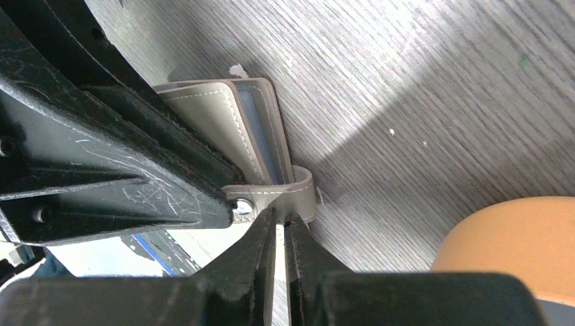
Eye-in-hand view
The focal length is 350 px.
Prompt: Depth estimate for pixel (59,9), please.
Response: about 4.7 in

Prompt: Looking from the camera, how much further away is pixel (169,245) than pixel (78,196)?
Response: about 6.8 in

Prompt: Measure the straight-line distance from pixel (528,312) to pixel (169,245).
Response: about 12.1 in

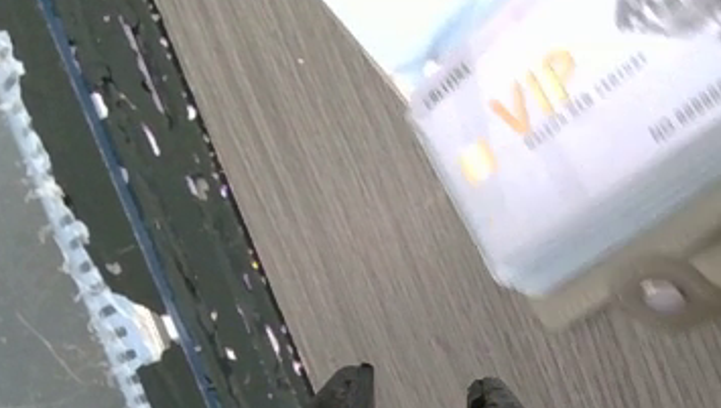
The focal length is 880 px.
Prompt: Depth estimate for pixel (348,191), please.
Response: about 11.3 in

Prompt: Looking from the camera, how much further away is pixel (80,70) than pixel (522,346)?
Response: about 4.8 in

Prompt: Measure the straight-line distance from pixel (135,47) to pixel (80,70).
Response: about 1.6 in

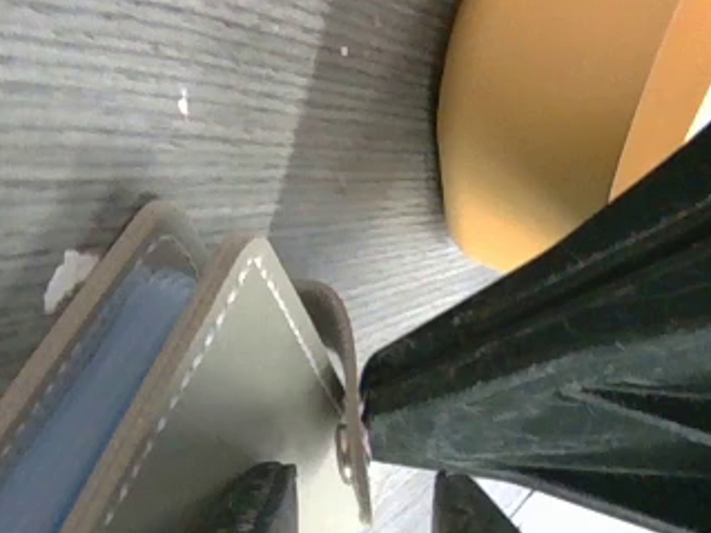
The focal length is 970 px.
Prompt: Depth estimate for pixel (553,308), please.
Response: about 6.1 in

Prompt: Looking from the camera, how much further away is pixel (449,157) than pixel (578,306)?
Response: about 2.5 in

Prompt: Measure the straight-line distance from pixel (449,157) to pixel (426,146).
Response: about 0.5 in

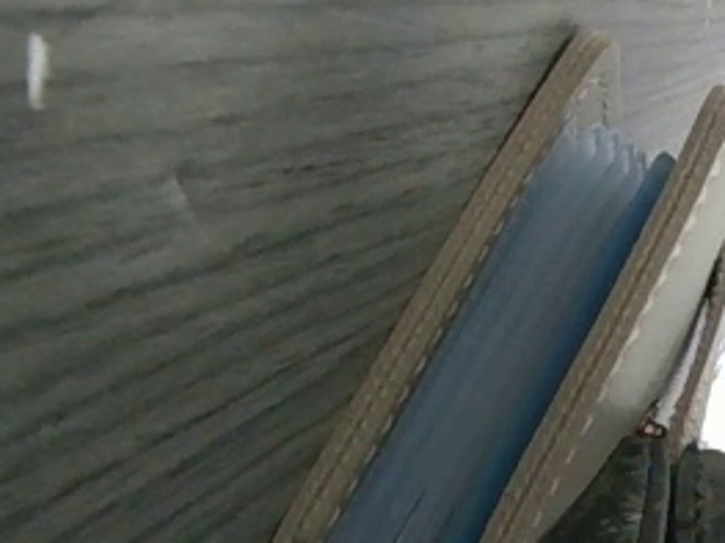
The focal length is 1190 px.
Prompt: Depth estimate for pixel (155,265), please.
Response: about 2.7 in

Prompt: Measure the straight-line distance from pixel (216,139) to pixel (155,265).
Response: about 0.3 in

